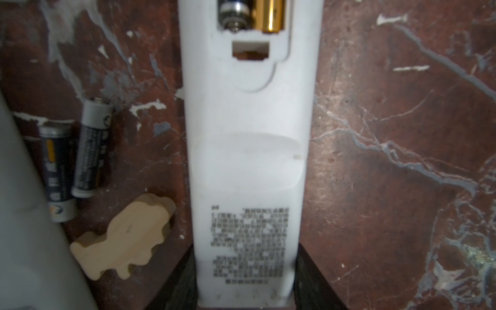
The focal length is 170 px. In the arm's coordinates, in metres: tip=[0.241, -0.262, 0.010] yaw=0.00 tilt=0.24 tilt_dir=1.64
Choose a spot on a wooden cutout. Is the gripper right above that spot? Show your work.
Wooden cutout: at (138, 229)
Where the gripper would land: (245, 255)
Error right in the picture ≈ -0.052 m
Error up in the picture ≈ 0.018 m
Picture right, in the arm's axes = (cos(yaw), sin(yaw)) = (cos(0.00), sin(0.00)) = (1.000, 0.000)
Picture up, in the arm's axes = (-sin(yaw), cos(yaw)) = (0.000, 1.000)
Move = error right × picture right + error up × picture up = -0.052 × (1.000, 0.000) + 0.018 × (0.000, 1.000) = (-0.052, 0.018) m
Target = tip + move = (0.241, -0.262) + (-0.052, 0.018) = (0.189, -0.244) m
Distance to move = √((-0.052)² + 0.018²) = 0.055 m
Lined up (within 0.02 m)? 0.055 ≥ 0.02, so no
